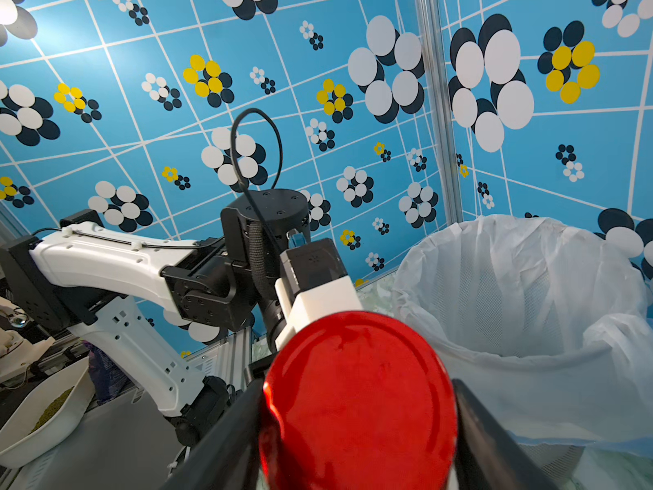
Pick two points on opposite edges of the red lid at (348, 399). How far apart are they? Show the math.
Real span ≈ 5.5 cm
Edge pixels: (266, 399), (454, 401)
Span in pixels = sqrt((454 - 266)^2 + (401 - 399)^2) = 188 px
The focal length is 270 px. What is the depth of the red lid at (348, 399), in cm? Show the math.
Depth = focal length * real span / span in pixels = 270 * 5.5 / 188 = 7.9 cm
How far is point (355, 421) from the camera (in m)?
0.078
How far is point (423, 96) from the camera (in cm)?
72.9
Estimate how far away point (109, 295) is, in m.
0.383
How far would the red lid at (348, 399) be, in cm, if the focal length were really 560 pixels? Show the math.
Depth = focal length * real span / span in pixels = 560 * 5.5 / 188 = 16.4 cm
